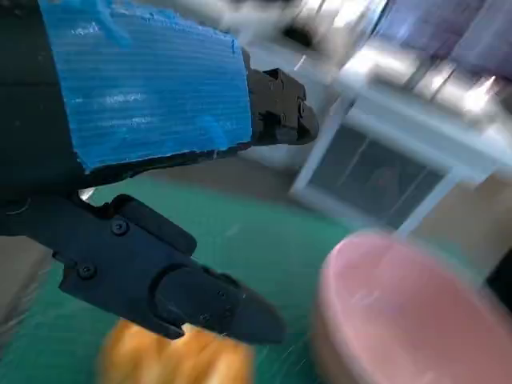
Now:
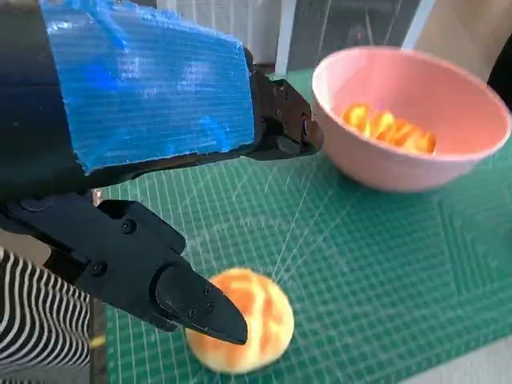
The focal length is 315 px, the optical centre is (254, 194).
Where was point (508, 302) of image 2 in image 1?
out of view
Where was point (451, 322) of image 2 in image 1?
out of view
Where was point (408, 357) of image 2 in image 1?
out of view
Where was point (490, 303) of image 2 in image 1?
out of view
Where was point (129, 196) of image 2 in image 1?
[69, 301]
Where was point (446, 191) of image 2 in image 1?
out of view
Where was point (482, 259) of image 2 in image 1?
out of view
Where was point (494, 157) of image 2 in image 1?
out of view
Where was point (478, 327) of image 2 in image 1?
out of view
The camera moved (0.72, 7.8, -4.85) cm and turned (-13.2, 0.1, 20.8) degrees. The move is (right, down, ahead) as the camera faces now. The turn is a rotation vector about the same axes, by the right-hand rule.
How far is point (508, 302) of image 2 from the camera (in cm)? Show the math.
Same point in image 1: out of view, so can't triangulate
Depth ≈ 28.1 cm
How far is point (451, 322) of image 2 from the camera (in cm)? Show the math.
Same point in image 1: out of view, so can't triangulate
Depth ≈ 26.7 cm
